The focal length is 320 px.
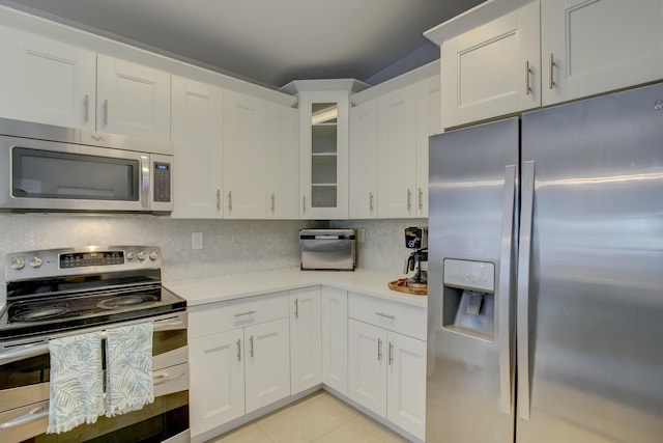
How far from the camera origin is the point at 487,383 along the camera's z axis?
129 cm

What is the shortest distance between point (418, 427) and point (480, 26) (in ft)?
6.56

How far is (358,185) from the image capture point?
2.47 meters

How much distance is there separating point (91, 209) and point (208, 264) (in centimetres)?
90

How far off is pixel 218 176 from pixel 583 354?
2.04 m

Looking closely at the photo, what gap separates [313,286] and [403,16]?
6.04 ft

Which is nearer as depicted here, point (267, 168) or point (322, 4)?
point (322, 4)

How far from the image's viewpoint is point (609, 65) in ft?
3.62

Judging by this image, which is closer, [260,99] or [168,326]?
[168,326]

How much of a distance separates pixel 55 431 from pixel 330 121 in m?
2.34

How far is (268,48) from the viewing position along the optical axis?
2324 mm

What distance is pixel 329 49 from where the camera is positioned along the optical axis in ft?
7.73

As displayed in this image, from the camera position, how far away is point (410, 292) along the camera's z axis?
1.83 meters

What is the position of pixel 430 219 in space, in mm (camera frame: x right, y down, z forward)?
(448, -9, 1467)

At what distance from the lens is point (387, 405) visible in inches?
74.6

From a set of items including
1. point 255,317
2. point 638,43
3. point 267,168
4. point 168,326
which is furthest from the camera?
point 267,168

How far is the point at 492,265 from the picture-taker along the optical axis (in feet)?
4.12

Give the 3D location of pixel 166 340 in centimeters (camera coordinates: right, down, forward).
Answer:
(-82, 59, 160)

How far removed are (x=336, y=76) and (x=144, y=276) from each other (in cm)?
214

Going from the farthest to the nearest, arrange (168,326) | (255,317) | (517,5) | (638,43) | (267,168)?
(267,168)
(255,317)
(168,326)
(517,5)
(638,43)

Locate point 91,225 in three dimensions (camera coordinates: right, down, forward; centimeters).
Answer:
(-141, 2, 190)

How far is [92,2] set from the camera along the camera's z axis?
184 centimetres

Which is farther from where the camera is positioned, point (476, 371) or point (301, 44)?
point (301, 44)
